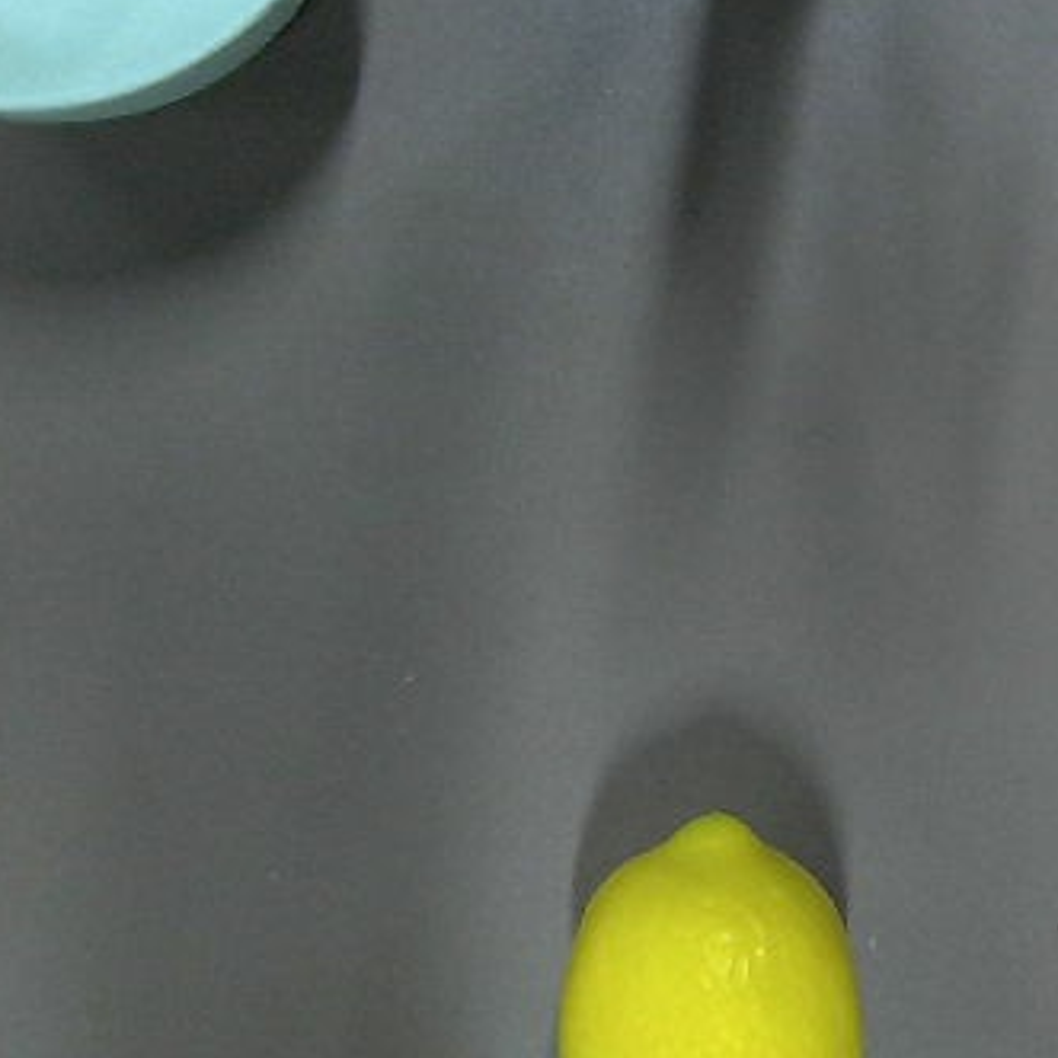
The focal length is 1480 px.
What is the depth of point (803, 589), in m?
0.354
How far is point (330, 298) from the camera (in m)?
0.347
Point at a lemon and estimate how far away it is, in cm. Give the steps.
Position in the image: (707, 995)
Opposite edges: (560, 1042), (861, 1042)
Span in pixels = 861 − 560 = 301 px
Actual span ≈ 6.2 cm
Distance from the camera = focal length × actual span / span in pixels = 1480 × 6.2 / 301 = 30.5 cm
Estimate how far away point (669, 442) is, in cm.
35.2
